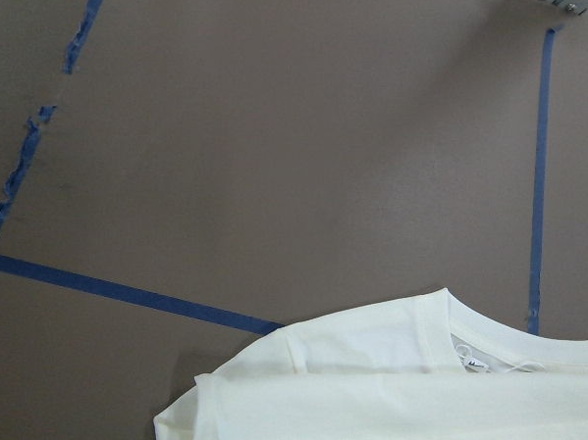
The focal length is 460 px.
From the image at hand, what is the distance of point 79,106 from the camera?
0.328 metres

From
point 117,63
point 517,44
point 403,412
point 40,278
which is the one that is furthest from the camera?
point 517,44

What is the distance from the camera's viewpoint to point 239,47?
370 mm

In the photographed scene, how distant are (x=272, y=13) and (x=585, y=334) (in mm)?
370

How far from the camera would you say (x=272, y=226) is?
1.097 ft

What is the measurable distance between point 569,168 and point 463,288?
6.41 inches

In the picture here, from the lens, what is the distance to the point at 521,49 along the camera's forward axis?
0.435 metres

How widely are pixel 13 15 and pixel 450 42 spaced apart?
36.1 cm

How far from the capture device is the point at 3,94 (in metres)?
0.319

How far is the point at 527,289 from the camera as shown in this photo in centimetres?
36.8

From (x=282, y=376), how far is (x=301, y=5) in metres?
0.304

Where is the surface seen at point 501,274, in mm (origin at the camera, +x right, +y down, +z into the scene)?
(166, 44, 366)

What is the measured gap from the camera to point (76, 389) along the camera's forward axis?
11.02 inches

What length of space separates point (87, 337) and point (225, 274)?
0.095 meters

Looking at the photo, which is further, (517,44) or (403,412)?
(517,44)

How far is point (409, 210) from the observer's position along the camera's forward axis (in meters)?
0.363

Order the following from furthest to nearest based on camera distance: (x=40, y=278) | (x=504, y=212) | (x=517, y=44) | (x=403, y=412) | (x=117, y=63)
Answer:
(x=517, y=44)
(x=504, y=212)
(x=117, y=63)
(x=403, y=412)
(x=40, y=278)

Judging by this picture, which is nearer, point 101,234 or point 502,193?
point 101,234

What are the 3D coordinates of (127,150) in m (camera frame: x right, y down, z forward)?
(-0.120, -0.050, 0.327)

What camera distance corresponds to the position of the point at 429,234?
1.185 feet

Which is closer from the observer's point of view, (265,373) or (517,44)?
(265,373)

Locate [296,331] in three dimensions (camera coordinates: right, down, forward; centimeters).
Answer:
(0.2, 7.7, 31.6)

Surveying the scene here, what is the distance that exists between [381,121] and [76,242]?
25.0cm
